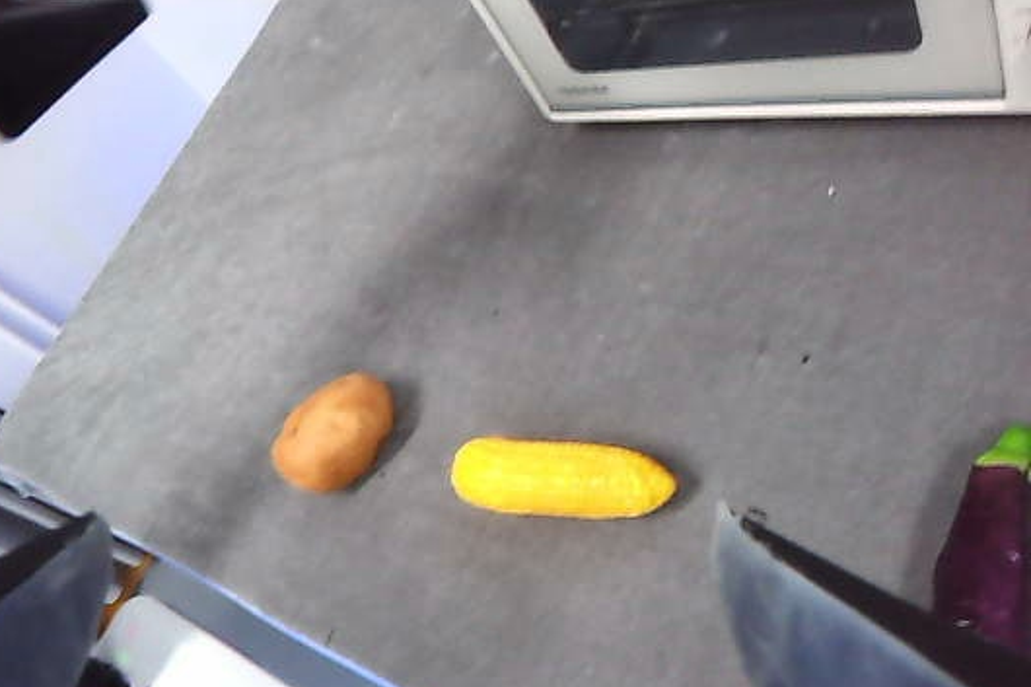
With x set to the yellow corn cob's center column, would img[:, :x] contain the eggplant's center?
no
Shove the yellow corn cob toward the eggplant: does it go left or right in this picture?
right
